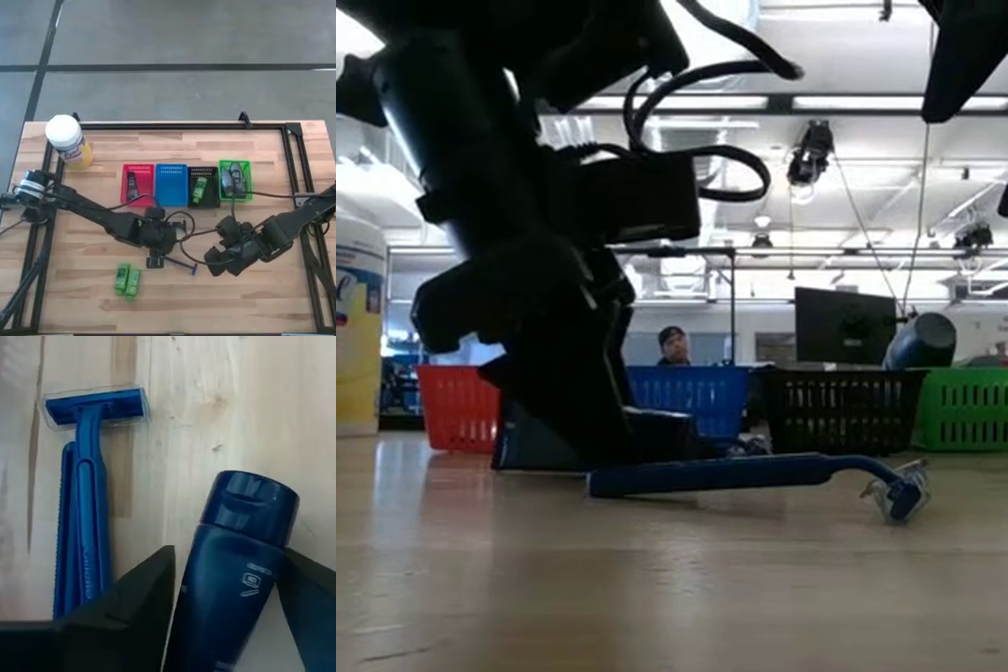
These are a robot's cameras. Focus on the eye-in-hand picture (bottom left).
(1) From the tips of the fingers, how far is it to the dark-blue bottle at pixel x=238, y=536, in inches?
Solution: The gap is 1.2 in.
